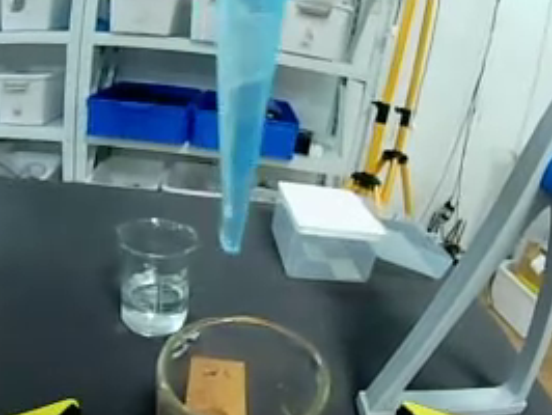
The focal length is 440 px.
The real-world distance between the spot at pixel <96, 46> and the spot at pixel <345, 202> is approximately 1.53 m.
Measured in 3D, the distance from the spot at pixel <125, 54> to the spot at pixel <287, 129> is 1.02 m.
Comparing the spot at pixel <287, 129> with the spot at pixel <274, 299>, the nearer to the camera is the spot at pixel <274, 299>.
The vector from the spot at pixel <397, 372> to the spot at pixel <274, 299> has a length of 0.17 m.
